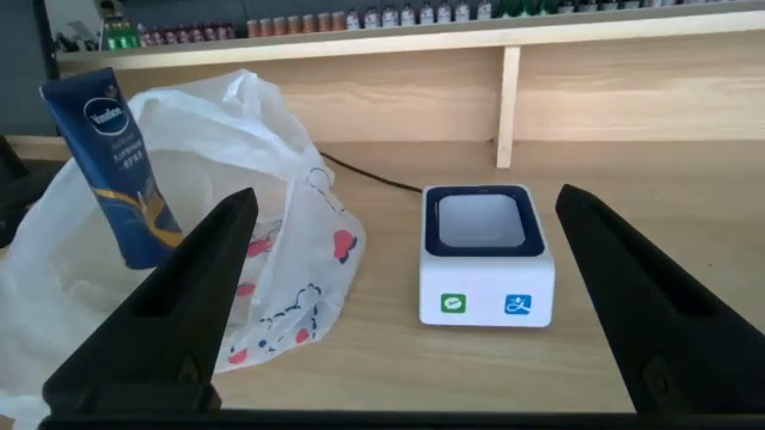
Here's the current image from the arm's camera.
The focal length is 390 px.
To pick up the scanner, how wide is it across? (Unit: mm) Maybe 91 mm.
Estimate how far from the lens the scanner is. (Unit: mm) 280 mm.
